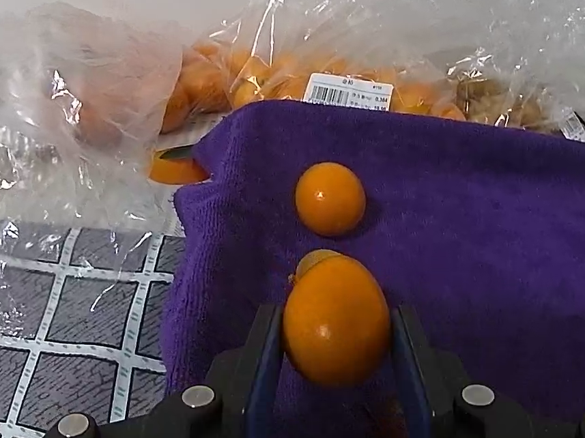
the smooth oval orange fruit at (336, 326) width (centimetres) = 3
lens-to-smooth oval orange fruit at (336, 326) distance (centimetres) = 11
